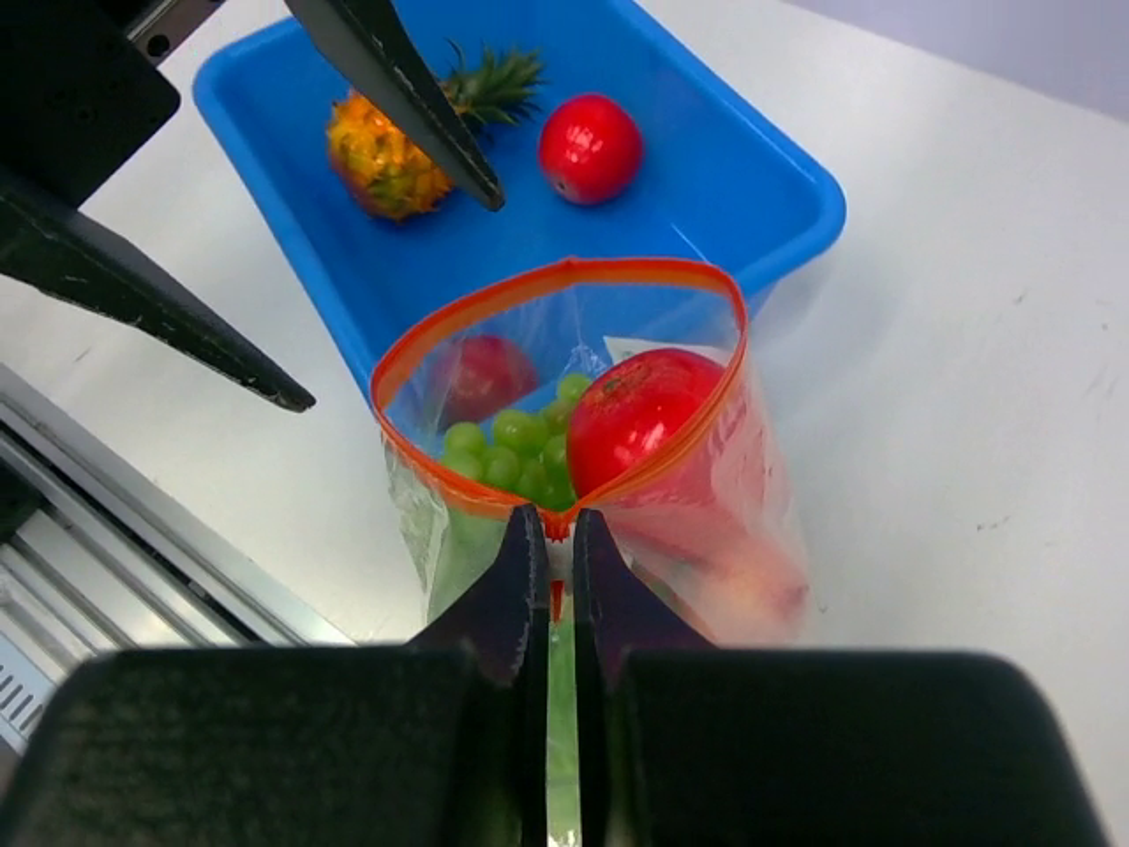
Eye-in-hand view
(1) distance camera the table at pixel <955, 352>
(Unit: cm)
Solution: Maybe 50.6 cm.
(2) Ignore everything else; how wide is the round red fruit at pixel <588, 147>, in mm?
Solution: Close to 77 mm.
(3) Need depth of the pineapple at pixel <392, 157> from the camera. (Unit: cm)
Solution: Roughly 50.3 cm from the viewpoint.
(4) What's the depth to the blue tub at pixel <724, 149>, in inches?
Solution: About 18.6 in.
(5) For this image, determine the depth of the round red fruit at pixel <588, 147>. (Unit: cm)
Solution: Estimated at 51.9 cm.
